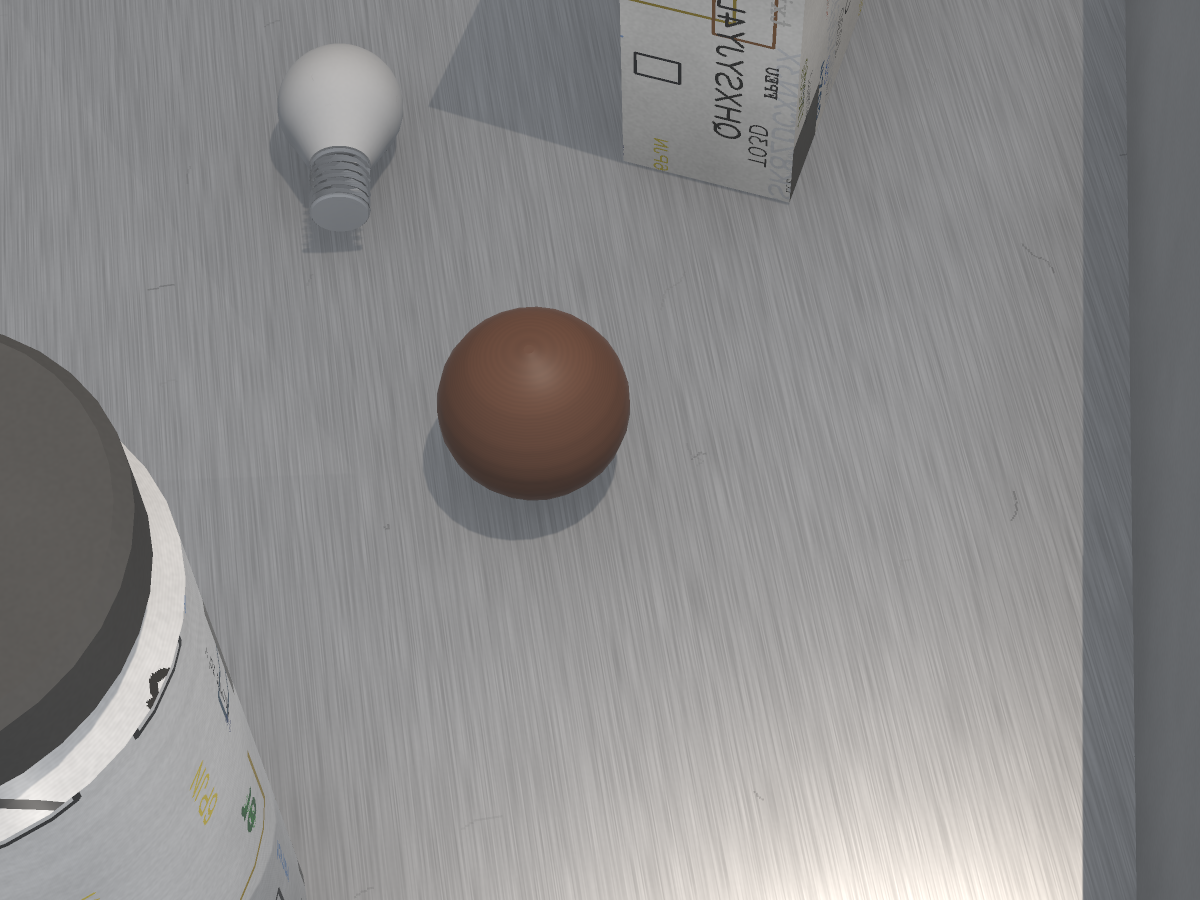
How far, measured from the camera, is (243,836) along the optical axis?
1.037 feet

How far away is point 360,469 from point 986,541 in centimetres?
11.5

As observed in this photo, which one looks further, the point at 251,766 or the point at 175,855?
the point at 251,766

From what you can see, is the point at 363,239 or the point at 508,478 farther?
the point at 363,239

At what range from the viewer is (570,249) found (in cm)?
44.8

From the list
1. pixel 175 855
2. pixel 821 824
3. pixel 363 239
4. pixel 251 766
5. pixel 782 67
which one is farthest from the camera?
pixel 363 239

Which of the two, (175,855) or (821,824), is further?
(821,824)

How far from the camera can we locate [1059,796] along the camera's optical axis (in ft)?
1.26

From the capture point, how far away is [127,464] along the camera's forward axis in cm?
26.4

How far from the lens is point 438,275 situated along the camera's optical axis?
44.5cm

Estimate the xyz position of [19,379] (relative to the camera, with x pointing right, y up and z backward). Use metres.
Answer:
(-0.068, 0.008, -0.268)

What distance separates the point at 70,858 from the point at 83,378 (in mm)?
178

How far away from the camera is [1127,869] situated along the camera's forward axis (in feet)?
1.24

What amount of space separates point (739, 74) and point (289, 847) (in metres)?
0.17

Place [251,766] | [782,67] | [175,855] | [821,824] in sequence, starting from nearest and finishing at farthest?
[175,855] < [251,766] < [821,824] < [782,67]

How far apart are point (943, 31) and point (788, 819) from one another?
0.589ft

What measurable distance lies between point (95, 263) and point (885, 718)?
0.587 feet

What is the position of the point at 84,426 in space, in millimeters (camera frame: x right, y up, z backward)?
(-60, 3, -264)

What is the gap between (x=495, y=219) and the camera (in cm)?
45.2

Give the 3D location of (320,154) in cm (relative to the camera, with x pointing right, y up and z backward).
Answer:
(-5.4, 5.7, -44.0)

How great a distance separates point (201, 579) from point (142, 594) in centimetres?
14.8

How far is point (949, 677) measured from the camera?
39.7cm

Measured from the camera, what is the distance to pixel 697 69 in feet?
1.40
